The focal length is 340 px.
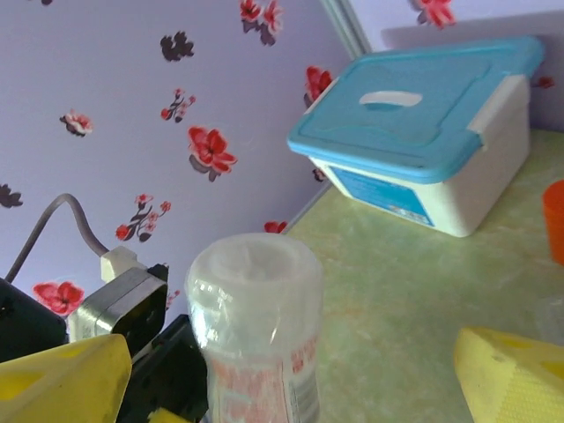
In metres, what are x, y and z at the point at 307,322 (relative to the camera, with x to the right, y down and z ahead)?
(0.010, 0.045, 0.139)

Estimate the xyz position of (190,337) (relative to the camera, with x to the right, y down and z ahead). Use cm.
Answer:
(-6.5, 8.7, 23.7)

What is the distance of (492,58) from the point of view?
0.438m

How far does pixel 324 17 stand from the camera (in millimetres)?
694

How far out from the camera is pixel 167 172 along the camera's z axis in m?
0.660

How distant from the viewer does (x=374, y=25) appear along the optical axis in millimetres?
673

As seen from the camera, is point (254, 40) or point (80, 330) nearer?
point (80, 330)

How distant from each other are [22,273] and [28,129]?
25.7 cm

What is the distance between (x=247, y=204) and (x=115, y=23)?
40.7cm

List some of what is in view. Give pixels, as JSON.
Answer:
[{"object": "short orange cylinder", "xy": [556, 220]}]

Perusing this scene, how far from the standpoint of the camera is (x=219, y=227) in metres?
0.755

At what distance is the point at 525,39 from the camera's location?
1.384 feet

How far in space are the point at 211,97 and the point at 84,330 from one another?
1.825 feet

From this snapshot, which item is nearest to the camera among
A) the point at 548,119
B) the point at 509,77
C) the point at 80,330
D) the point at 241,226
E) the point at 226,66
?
the point at 80,330

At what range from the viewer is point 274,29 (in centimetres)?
65.7

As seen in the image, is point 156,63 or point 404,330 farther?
point 156,63

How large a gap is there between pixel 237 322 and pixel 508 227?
0.481 metres

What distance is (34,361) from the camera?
0.245ft
